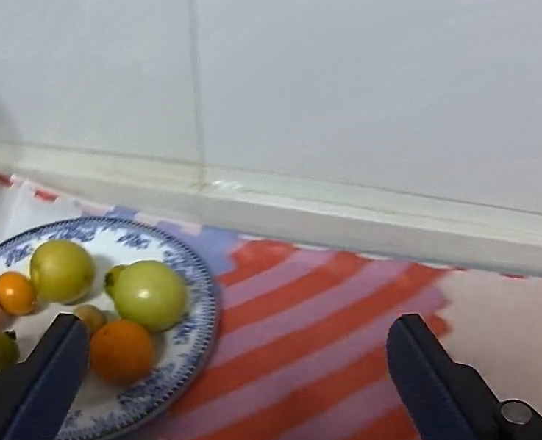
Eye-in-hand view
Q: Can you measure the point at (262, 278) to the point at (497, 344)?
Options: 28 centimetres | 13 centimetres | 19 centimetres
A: 19 centimetres
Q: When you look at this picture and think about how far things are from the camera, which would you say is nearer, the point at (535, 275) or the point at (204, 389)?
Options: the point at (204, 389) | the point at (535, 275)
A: the point at (204, 389)
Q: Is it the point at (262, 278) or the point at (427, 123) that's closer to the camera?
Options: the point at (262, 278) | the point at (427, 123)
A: the point at (427, 123)
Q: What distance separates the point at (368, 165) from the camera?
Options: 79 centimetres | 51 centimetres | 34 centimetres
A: 34 centimetres
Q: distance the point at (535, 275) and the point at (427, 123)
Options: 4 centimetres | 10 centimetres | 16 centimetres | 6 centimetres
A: 16 centimetres
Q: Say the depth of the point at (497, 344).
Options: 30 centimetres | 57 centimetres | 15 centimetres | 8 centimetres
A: 30 centimetres
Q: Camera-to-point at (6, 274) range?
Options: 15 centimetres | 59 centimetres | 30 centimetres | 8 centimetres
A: 30 centimetres
